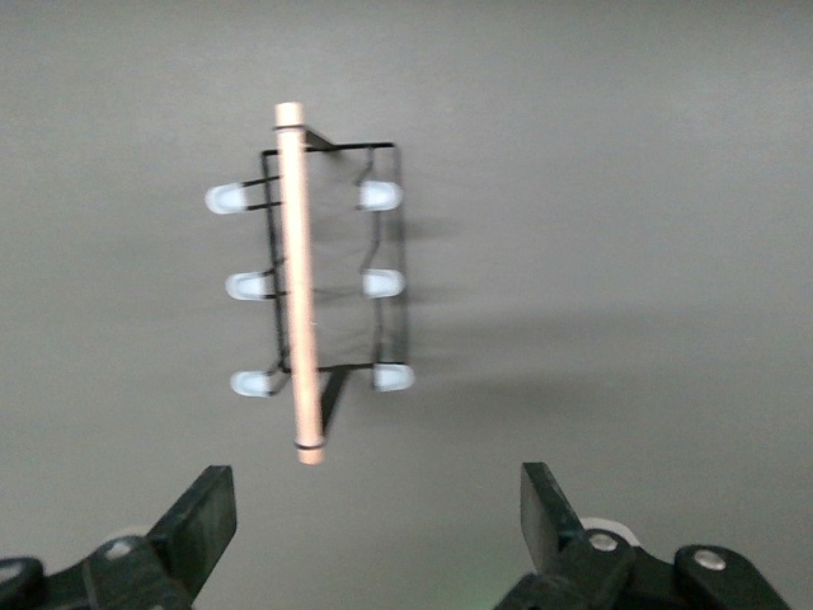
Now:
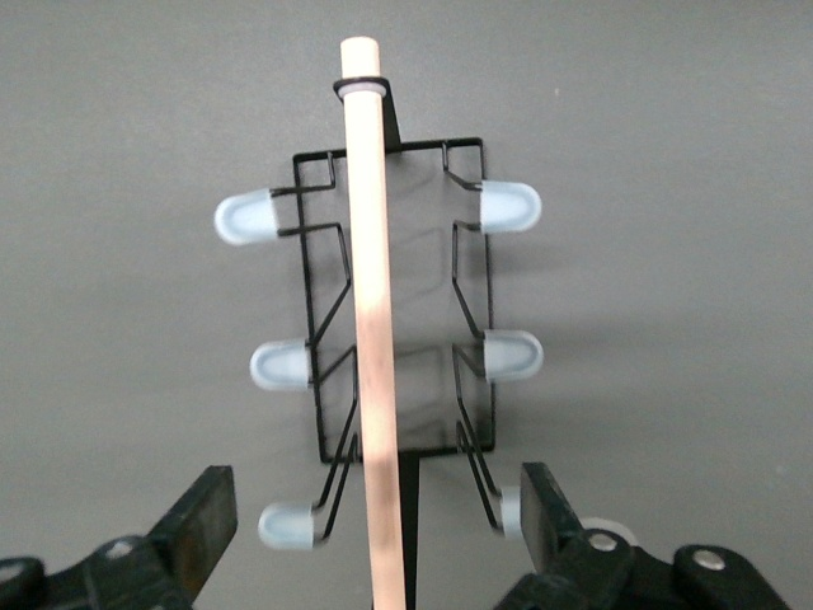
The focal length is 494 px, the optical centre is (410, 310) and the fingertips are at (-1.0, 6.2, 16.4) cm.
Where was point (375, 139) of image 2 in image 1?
[298, 170]
